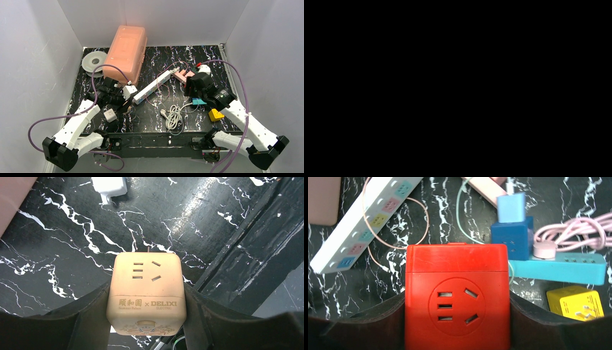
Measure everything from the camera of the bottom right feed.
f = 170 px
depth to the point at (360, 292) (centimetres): 41
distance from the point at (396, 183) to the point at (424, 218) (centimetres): 9
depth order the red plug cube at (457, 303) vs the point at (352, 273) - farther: point at (352, 273)
